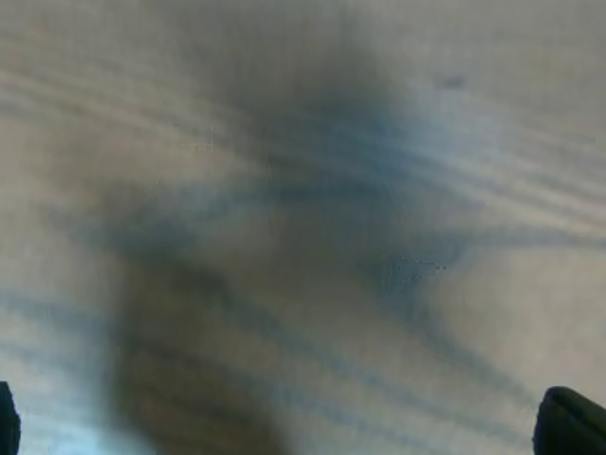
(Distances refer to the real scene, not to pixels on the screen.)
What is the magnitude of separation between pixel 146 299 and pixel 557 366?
0.505 ft

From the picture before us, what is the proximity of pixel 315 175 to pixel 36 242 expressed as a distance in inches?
4.20

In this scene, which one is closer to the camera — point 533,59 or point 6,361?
point 6,361

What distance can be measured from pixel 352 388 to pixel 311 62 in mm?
129

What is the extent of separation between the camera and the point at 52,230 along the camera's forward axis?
20.0 centimetres

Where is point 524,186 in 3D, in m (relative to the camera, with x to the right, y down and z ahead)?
(0.088, -0.017, 0.228)

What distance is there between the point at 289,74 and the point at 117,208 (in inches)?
3.41

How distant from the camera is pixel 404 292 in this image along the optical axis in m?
0.212

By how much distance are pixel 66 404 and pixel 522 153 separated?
0.198 m

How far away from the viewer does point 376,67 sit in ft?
0.759

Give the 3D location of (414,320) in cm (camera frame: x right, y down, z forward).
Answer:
(4.1, 3.4, 21.1)

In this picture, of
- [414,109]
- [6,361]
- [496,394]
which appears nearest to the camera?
[6,361]

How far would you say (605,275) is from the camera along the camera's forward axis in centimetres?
22.4

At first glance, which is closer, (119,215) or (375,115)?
(119,215)

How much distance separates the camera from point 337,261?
0.211 meters

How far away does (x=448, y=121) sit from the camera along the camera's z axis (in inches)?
9.06

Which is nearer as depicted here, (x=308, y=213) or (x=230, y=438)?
(x=230, y=438)

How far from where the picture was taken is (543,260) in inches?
8.76

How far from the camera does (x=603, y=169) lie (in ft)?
0.769

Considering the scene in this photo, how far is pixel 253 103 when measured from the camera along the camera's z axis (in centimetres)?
22.1

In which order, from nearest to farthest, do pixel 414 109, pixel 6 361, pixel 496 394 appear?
pixel 6 361, pixel 496 394, pixel 414 109

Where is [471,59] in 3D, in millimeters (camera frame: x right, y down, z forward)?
(71, -71, 238)

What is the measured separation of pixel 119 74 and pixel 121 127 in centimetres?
2.3
